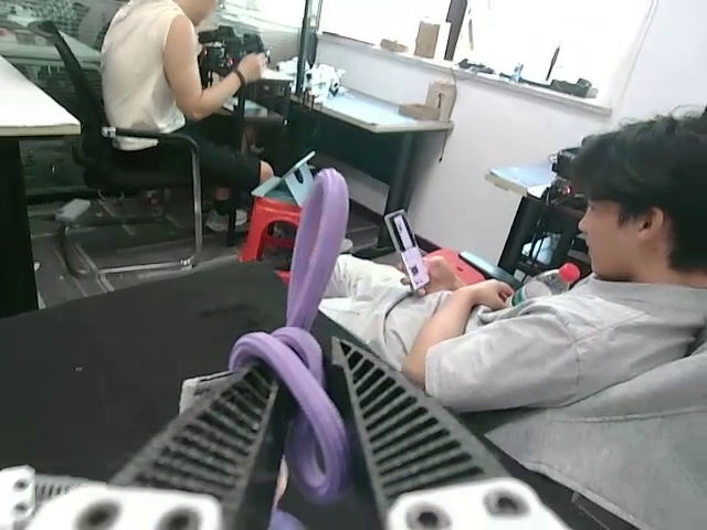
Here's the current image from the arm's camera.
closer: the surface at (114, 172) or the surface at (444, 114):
the surface at (114, 172)
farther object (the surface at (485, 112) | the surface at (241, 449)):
the surface at (485, 112)
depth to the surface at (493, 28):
2.5 m
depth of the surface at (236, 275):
0.8 m
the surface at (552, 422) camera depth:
0.7 m
